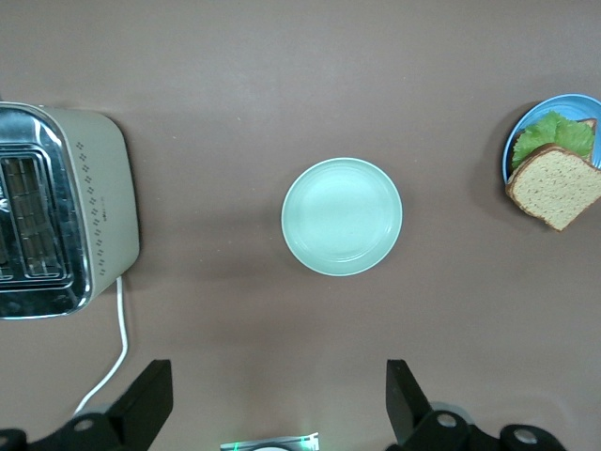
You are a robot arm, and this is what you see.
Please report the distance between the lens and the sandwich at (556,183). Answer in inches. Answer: The depth is 22.3 in.
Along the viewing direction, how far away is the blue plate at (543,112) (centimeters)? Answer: Maybe 59.0 cm.
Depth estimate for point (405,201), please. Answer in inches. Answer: 24.5 in or so.
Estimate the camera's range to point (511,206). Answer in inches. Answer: The depth is 25.1 in.
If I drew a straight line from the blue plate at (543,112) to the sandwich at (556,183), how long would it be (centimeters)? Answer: Looks like 12.2 cm.
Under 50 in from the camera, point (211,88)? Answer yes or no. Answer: yes
